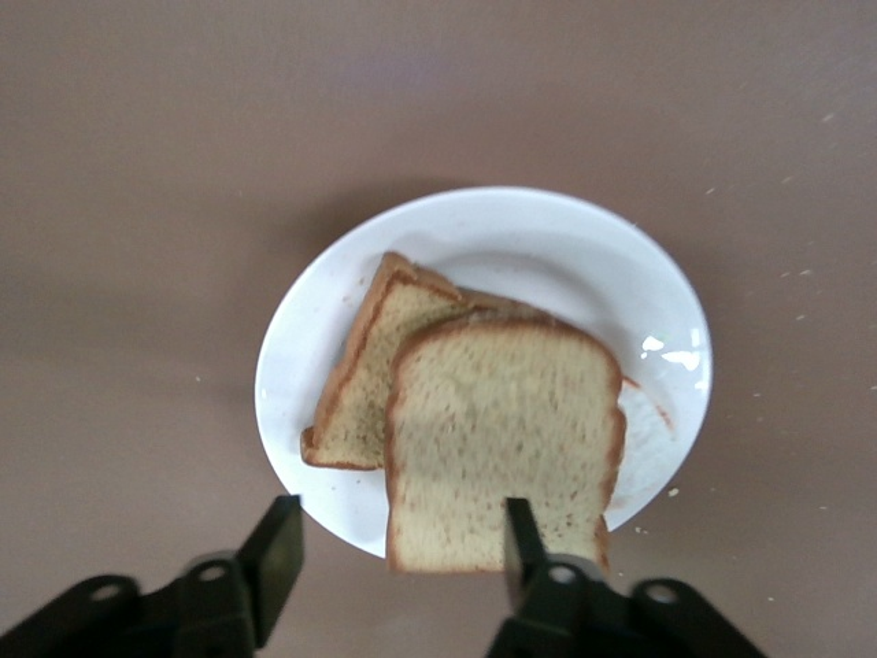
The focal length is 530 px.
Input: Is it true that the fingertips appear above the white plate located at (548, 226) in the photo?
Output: No.
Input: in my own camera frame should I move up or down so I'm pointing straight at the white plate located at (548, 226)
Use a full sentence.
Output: To aim directly at the white plate located at (548, 226), the end effector must shift, in its own camera frame, up.
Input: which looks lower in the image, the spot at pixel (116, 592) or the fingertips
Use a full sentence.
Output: The spot at pixel (116, 592) is lower in the image.
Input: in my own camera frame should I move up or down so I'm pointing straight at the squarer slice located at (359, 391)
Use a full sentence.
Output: To aim directly at the squarer slice located at (359, 391), the end effector must shift, in its own camera frame, up.
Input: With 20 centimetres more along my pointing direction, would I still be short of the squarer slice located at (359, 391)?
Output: no
